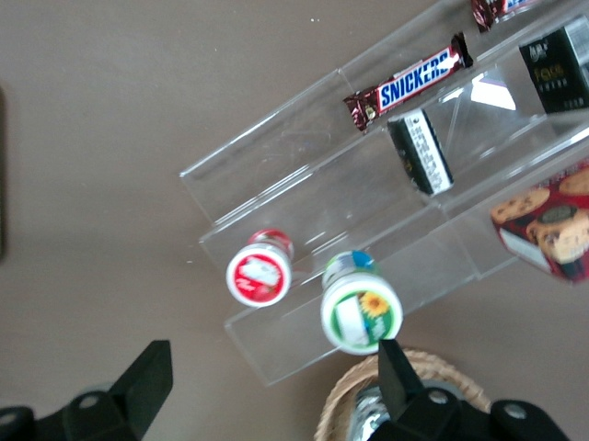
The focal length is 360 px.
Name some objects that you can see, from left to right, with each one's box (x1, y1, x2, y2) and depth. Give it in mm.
clear acrylic tiered shelf: [181, 0, 589, 384]; 457 mm
woven wicker basket: [315, 349, 491, 441]; 478 mm
Snickers candy bar: [343, 33, 473, 130]; 402 mm
Snickers candy bar: [388, 109, 453, 196]; 305 mm
red cookie box: [491, 157, 589, 282]; 240 mm
Snickers candy bar: [520, 16, 589, 113]; 298 mm

